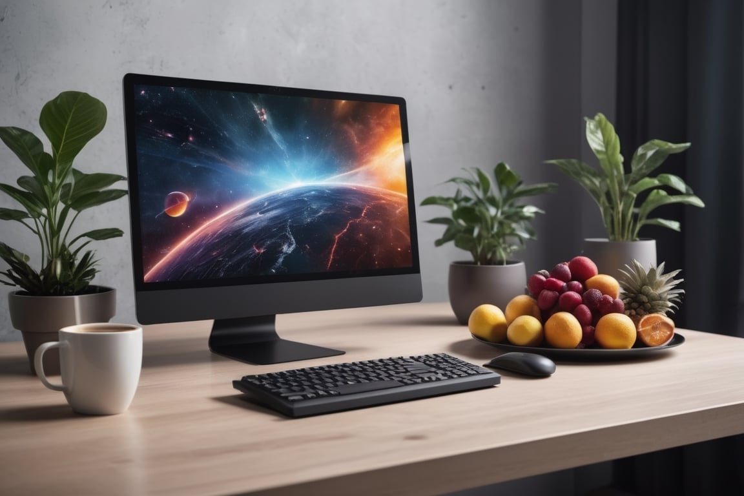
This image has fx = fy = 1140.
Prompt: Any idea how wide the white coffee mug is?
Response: 0.12 m

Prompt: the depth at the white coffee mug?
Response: 1.48 m

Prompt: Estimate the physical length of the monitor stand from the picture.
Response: 0.22 m

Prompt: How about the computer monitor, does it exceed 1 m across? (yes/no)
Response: no

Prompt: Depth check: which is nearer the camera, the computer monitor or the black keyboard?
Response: the black keyboard

